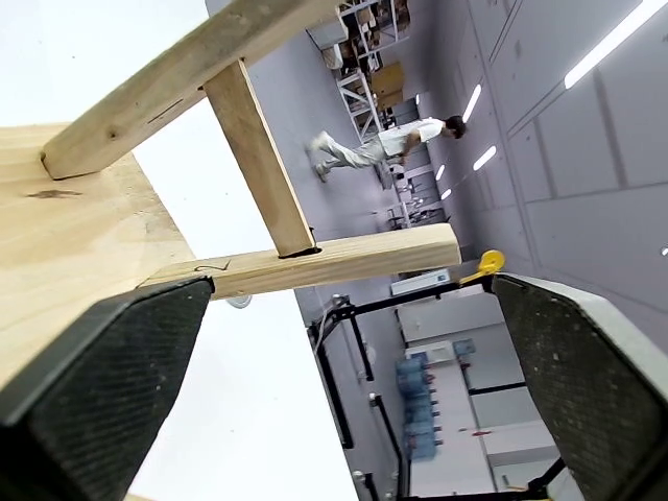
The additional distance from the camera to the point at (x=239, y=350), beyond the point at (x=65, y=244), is 5.1 in.
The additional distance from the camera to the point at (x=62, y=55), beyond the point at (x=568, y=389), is 5.7 in.
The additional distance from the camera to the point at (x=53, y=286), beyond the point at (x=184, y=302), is 3.8 in.
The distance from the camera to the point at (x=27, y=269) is 6.6 in.
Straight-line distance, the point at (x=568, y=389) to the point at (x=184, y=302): 3.6 in.
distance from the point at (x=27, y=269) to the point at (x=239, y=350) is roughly 7.2 in
